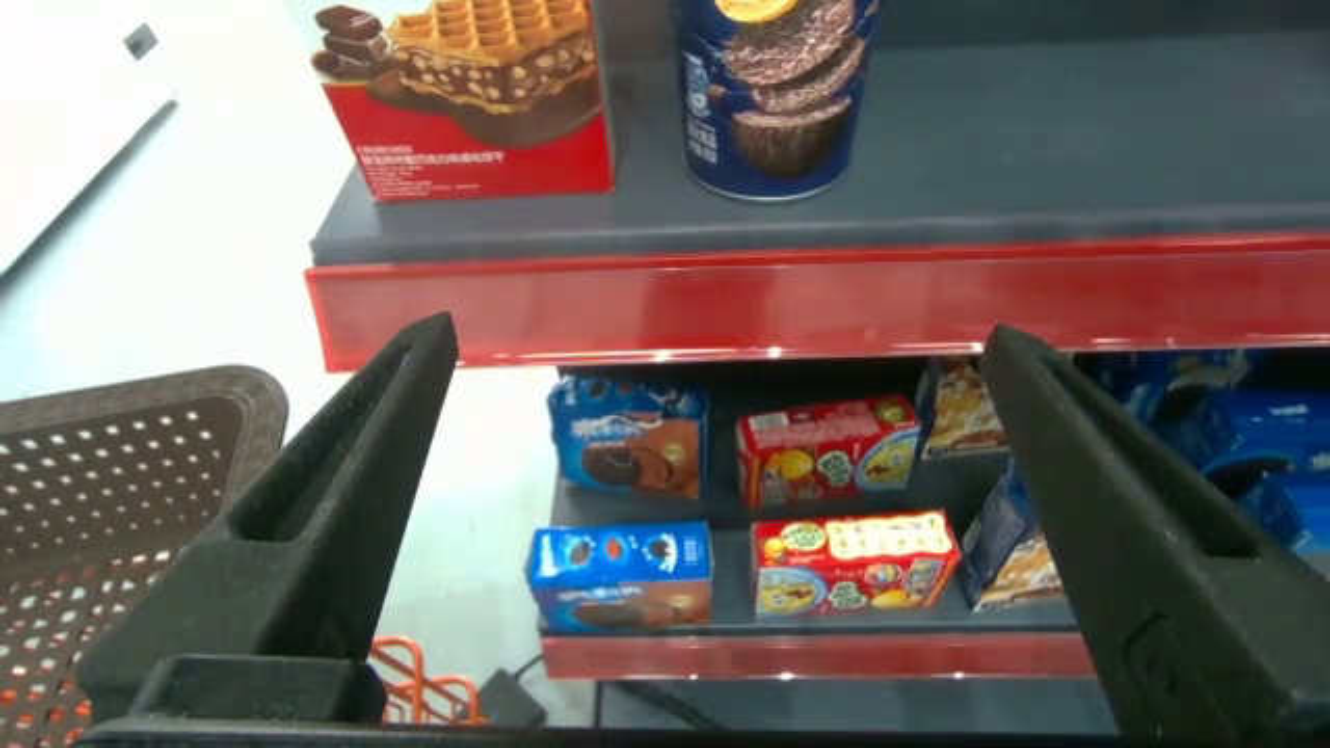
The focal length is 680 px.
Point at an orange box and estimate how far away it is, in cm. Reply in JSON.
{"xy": [838, 564], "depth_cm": 45.9}
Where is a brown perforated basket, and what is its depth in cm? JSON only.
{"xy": [127, 456], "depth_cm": 27.0}
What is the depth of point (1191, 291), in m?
0.227
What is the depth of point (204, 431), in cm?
26.6
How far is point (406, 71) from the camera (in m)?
0.209
